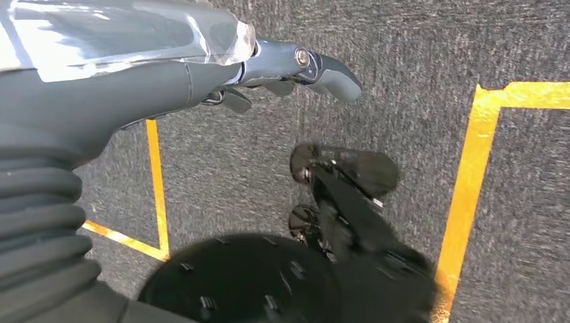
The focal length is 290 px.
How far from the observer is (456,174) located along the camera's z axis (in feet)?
1.480

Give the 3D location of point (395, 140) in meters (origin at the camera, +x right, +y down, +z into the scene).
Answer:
(0.179, -0.031, 0.472)

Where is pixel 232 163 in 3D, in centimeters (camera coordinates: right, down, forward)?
(-10.5, 0.8, 57.8)

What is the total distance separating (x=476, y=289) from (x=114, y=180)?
2.597 feet

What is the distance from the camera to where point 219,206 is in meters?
0.607

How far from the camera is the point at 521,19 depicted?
39.5 cm

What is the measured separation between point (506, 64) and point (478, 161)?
0.141 m

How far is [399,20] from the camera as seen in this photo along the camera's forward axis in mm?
441

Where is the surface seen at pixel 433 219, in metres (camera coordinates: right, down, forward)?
(0.243, 0.100, 0.475)

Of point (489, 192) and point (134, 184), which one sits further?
point (134, 184)

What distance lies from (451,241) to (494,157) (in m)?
0.149

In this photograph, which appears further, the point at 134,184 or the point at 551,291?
the point at 134,184

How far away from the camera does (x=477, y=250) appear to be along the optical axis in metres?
0.459

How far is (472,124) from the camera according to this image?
1.406 feet

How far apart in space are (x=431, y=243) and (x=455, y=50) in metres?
0.306

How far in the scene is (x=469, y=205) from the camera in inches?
17.72

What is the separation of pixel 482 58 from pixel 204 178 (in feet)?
1.734

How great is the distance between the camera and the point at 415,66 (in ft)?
1.459

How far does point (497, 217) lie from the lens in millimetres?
443

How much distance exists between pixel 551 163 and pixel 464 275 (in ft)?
0.695

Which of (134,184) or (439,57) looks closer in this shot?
(439,57)
